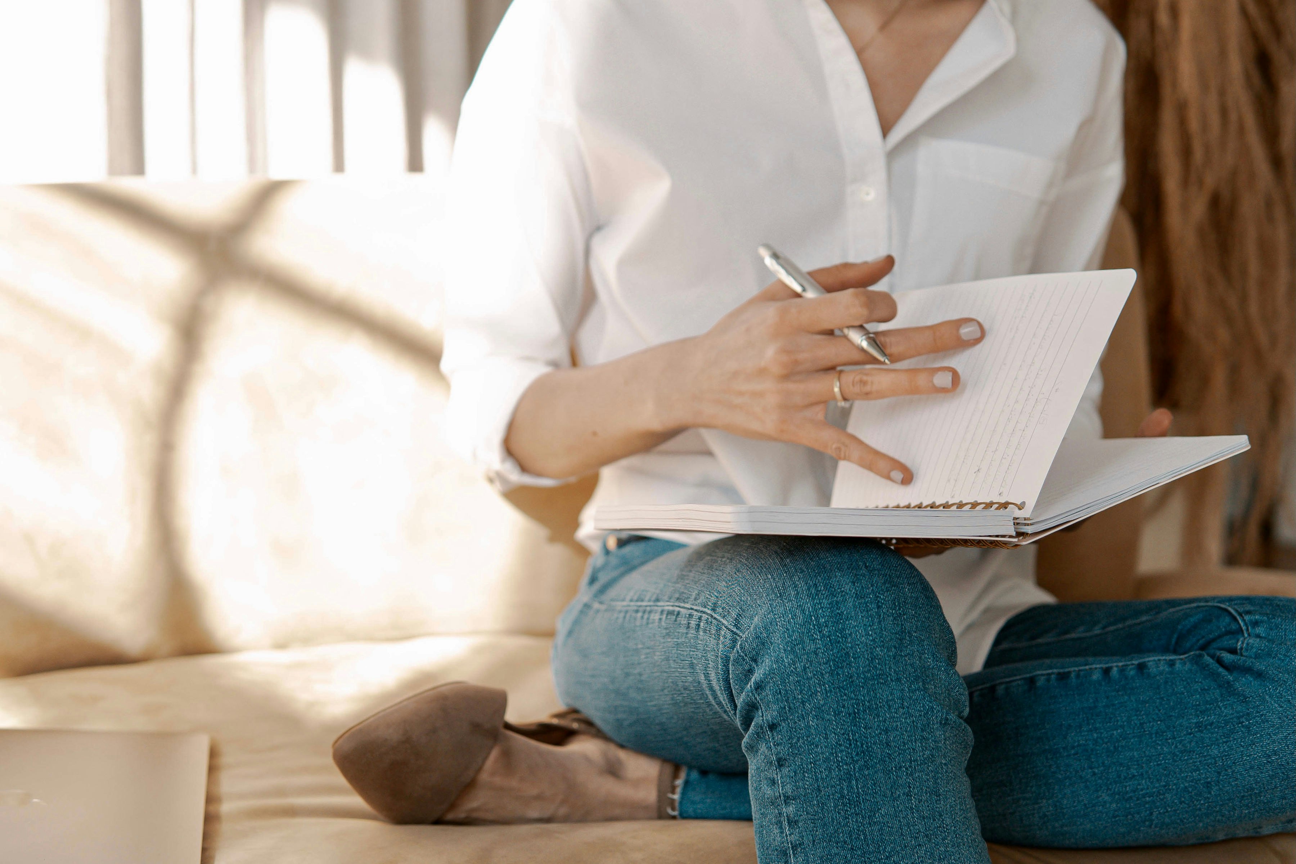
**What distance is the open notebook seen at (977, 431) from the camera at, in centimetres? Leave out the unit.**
72.1

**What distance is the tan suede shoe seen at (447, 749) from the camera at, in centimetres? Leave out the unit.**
77.7

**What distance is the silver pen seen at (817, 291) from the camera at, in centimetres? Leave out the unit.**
77.5

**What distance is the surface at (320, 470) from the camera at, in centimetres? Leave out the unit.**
103.7

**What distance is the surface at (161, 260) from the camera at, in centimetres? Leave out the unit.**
99.7

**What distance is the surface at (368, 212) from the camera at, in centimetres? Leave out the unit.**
106.2

